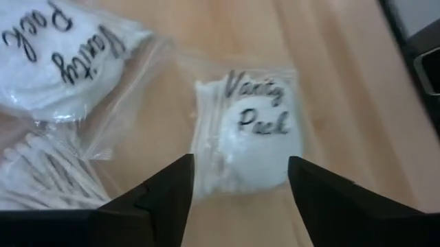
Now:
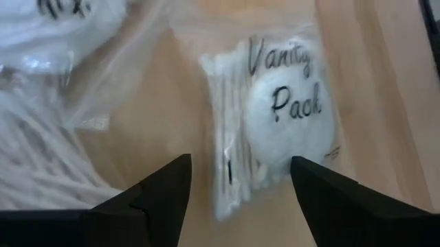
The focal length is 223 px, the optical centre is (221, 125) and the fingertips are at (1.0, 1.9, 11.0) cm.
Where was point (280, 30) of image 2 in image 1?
[258, 69]
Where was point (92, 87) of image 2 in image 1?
[101, 127]
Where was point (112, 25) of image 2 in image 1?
[113, 79]
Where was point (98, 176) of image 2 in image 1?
[106, 195]
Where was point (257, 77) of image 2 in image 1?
[231, 100]
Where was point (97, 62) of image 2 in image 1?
[105, 107]
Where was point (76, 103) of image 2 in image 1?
[89, 142]
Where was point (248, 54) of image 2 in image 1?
[226, 83]
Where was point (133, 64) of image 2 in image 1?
[132, 105]
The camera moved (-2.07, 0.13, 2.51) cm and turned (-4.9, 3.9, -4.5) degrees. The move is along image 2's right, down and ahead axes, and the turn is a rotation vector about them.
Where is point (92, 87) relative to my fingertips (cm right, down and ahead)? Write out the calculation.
Match in image 1: (101, 127)
Lens distortion: small, but the parallax is too slight for a reliable depth
Depth ≈ 9.3 cm
Right of the camera = (x - centre x) × depth / focal length = (92 - 221) × 9.3 / 223 = -5.4 cm
Down from the camera = (y - centre y) × depth / focal length = (87 - 125) × 9.3 / 223 = -1.6 cm
Offset = (right, down, depth) - fingertips = (-5.4, -1.6, 9.3) - (1.0, 1.9, 11.0) = (-6.4, -3.5, -1.7) cm
Between the fingers? no
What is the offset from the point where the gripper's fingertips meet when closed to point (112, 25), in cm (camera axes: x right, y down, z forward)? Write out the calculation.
Match in image 1: (113, 79)
Lens distortion: small
With the camera's turn undone = (113, 79) rotated by (4.9, -3.9, 4.5) degrees = (96, 47)
Parallax in y = 47 - 25 = 22 px
Pixels from centre = 47 - 125 = -78 px
Depth = (focal length × move down - pixels from centre × move ahead) / parallax = (223 × 0.13 - (-78) × 2.51) / 22 = (28.99 - (-195.78)) / 22 = 224.77 / 22 = 10.2 cm
Right of the camera = (x - centre x) × depth / focal length = (112 - 221) × 10.2 / 223 = -5.0 cm
Down from the camera = (y - centre y) × depth / focal length = (25 - 125) × 10.2 / 223 = -4.6 cm
Offset = (right, down, depth) - fingertips = (-5.0, -4.6, 10.2) - (1.0, 1.9, 11.0) = (-6.0, -6.5, -0.8) cm
Between the fingers? no
